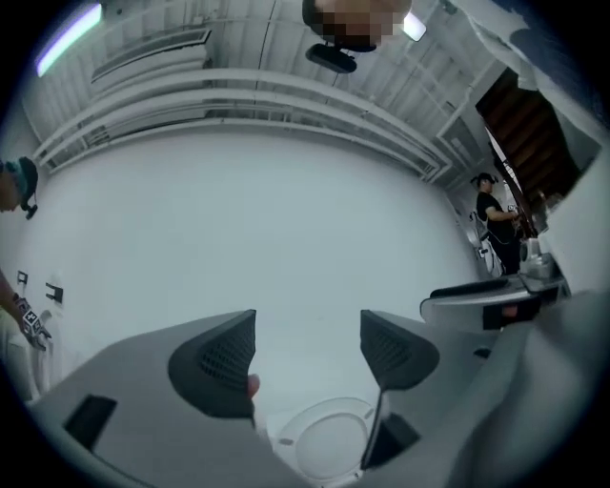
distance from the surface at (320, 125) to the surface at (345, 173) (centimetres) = 62
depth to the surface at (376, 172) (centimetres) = 137
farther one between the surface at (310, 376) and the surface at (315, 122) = surface at (315, 122)
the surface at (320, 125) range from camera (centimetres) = 121
